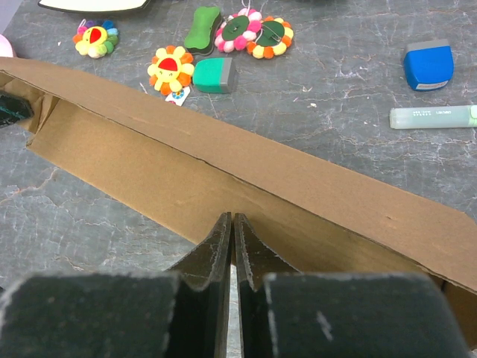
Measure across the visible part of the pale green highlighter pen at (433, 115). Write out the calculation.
Physical size ≈ 2.1 cm
Edge pixels: (433, 107), (433, 127)
Size in pixels = 127 − 107 = 20 px
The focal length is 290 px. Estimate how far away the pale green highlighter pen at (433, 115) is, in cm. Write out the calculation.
Distance from the camera = focal length × physical size / size in pixels = 290 × 2.1 / 20 = 30.4 cm
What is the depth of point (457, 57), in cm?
33.1
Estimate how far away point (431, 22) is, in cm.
35.1
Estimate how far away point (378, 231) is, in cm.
10.8
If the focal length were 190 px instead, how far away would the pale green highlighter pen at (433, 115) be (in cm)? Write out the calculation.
Distance from the camera = focal length × physical size / size in pixels = 190 × 2.1 / 20 = 19.9 cm
